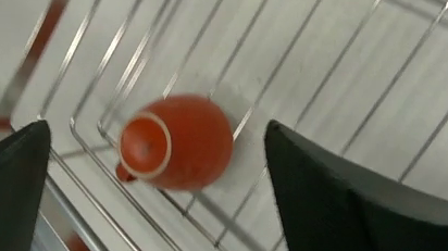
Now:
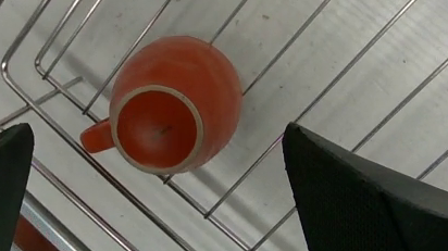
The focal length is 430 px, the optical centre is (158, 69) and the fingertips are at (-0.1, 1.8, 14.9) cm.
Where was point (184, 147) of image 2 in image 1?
[160, 157]
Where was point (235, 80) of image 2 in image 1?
[222, 122]
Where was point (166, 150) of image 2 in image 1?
[149, 160]
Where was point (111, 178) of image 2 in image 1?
[141, 210]
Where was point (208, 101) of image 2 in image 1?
[180, 126]
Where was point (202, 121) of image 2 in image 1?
[171, 138]
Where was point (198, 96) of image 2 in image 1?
[170, 120]
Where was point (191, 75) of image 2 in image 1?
[172, 109]
